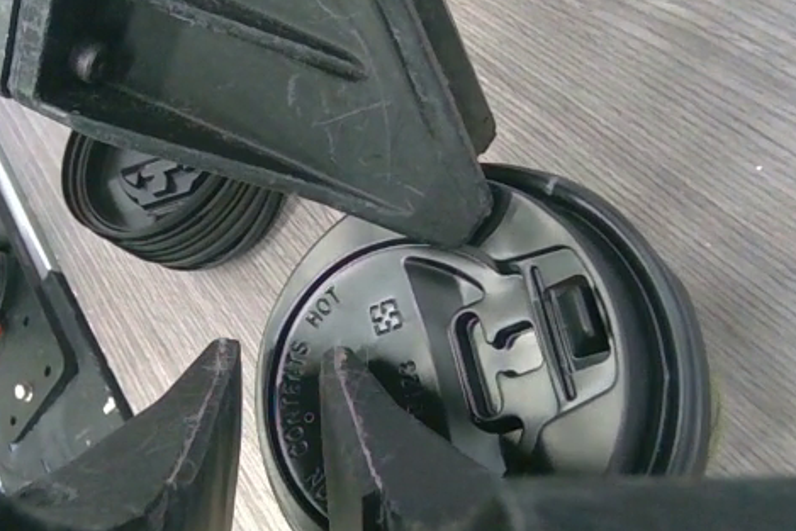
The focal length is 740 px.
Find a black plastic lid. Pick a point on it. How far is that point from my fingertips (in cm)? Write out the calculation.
Where the fingertips would meet: pixel (280, 364), depth ≈ 14.9 cm
Black plastic lid: pixel (526, 335), depth ≈ 12.1 cm
Ahead = object depth - fingertip depth = 12.1 - 14.9 = -2.8 cm
Right of the fingertips ≈ 4.1 cm
Down from the fingertips ≈ -0.8 cm
Distance = sqrt(ahead^2 + right^2 + down^2) = sqrt((-2.8)^2 + 4.1^2 + (-0.8)^2) = 5.0 cm
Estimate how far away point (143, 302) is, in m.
0.370
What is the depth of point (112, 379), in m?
0.380
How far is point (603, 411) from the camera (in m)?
0.110
